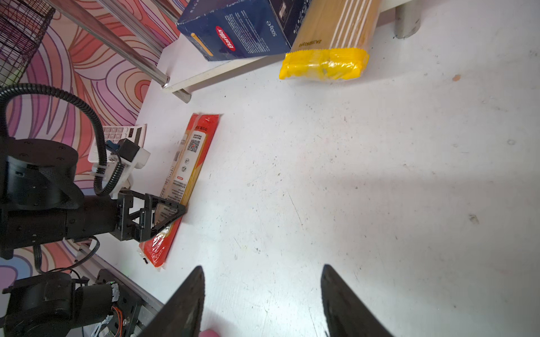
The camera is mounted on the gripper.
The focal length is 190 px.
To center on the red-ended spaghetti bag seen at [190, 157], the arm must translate left.
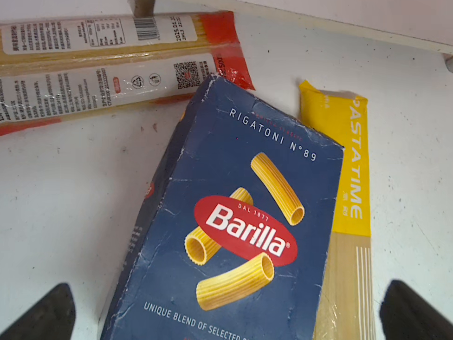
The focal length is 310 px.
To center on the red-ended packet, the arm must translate left.
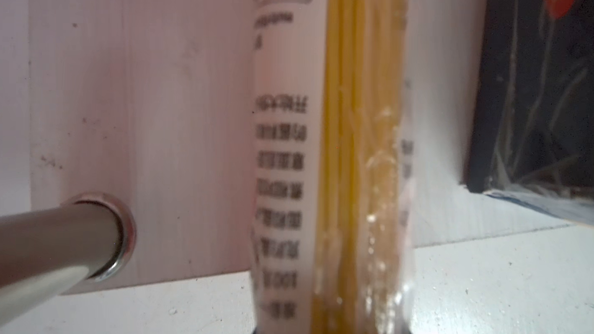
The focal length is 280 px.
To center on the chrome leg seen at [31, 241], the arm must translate left.
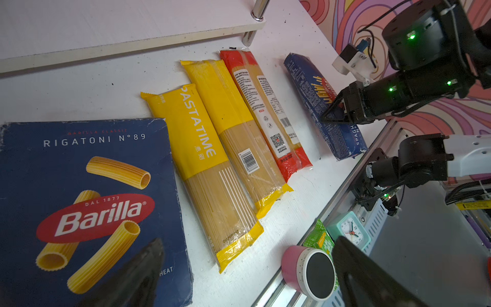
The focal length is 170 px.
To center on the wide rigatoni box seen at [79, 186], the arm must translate left.
